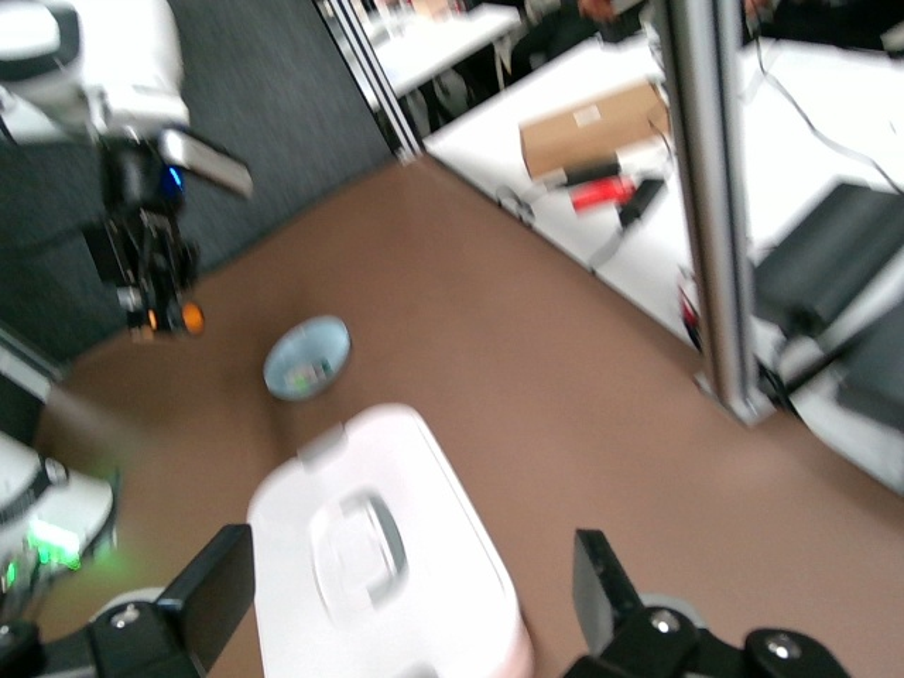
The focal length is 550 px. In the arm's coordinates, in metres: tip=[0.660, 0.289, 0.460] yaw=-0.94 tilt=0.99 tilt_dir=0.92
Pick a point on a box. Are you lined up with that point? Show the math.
Box: pixel (383, 565)
Where the gripper would land if it went straight down: below the image
Offset right in the image ~ -0.190 m
Offset up in the image ~ 0.152 m
Image right, in the arm's axes = (cos(yaw), sin(yaw)) = (cos(-0.94), sin(-0.94)) = (0.590, -0.808)
Image up, in the arm's axes = (-sin(yaw), cos(yaw)) = (0.808, 0.590)
Move = offset right * image right + offset up * image up = -0.190 * (0.590, -0.808) + 0.152 * (0.808, 0.590) = (0.011, 0.243) m
Target = tip + move = (0.660, 0.289) + (0.011, 0.243) = (0.671, 0.532) m
Distance to move = sqrt(0.011**2 + 0.243**2) = 0.243 m
Lined up (within 0.02 m)? 0.243 >= 0.02, so no
